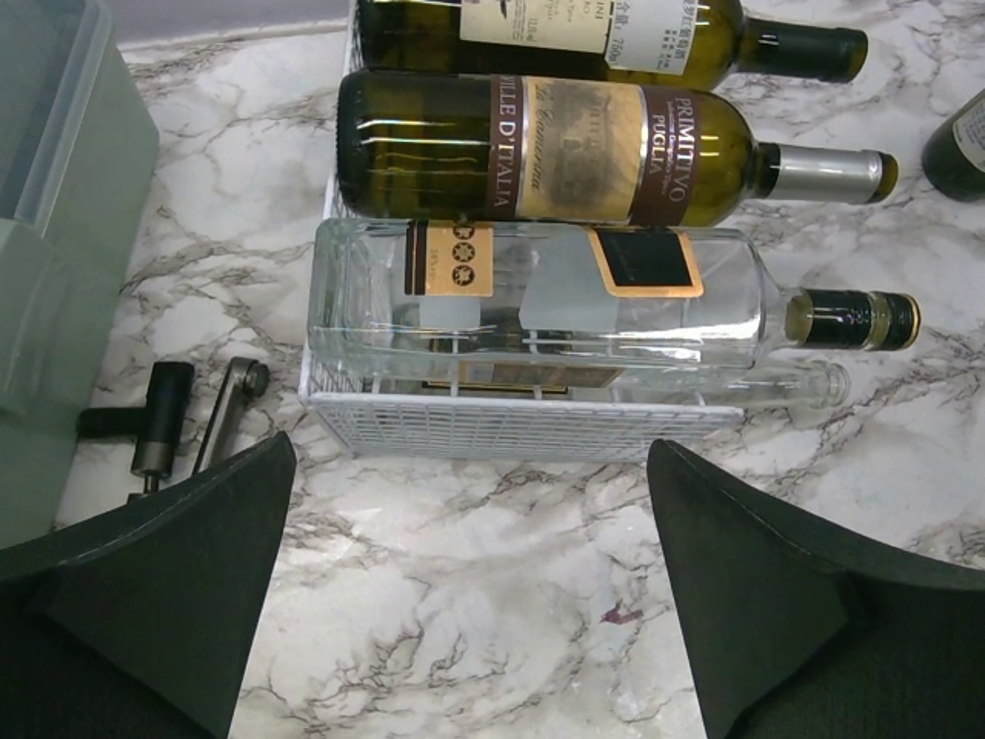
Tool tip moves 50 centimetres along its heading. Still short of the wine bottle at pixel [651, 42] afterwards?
No
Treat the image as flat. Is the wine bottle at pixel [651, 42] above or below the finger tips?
Above
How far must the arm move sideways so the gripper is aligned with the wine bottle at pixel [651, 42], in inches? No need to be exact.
4 to the right
